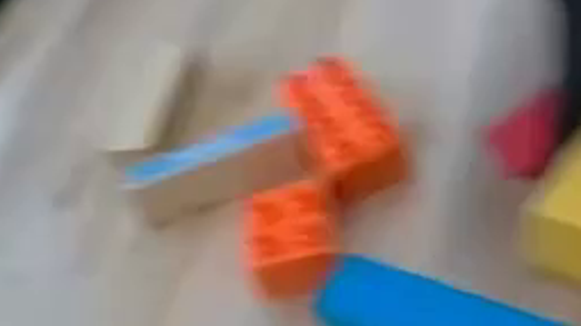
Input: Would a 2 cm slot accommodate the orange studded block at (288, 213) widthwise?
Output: no
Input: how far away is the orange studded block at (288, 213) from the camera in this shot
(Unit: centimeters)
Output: 27 cm
